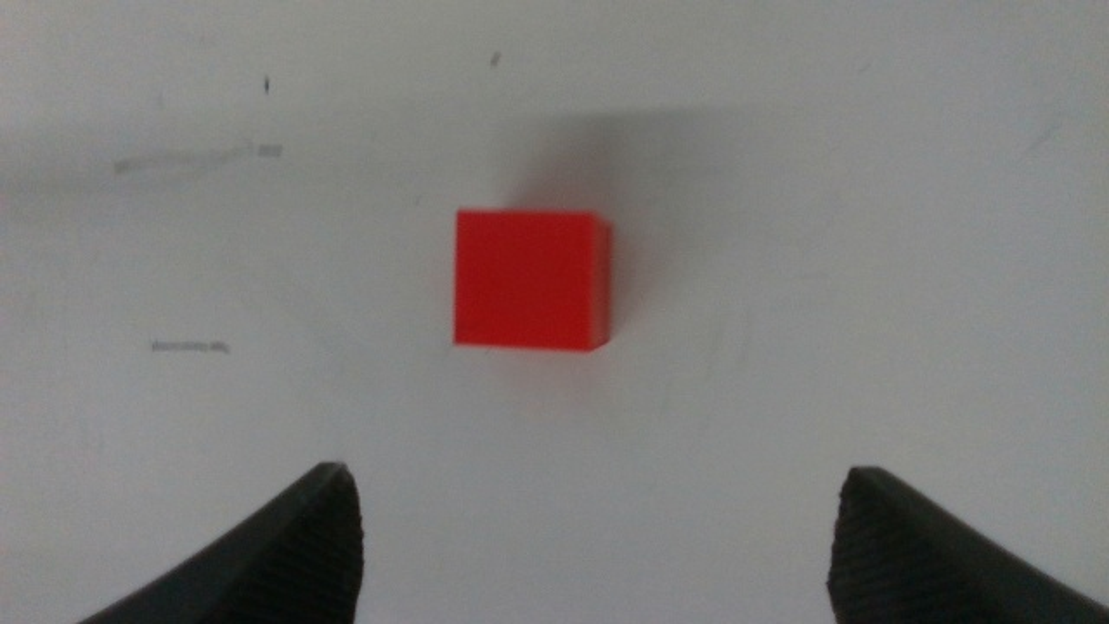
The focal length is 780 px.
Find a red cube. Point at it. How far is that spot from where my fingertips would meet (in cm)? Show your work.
Where the fingertips would meet: pixel (597, 519), depth ≈ 11.9 cm
Red cube: pixel (532, 253), depth ≈ 26.0 cm
Ahead = object depth - fingertip depth = 26.0 - 11.9 = 14.1 cm
Right of the fingertips ≈ -1.4 cm
Down from the fingertips ≈ -5.1 cm
Straight-line distance = √(ahead² + right² + down²) = √(14.1² + (-1.4)² + (-5.1)²) = 15.1 cm
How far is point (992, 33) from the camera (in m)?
0.285
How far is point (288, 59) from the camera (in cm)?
34.2
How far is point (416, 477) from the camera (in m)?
0.335
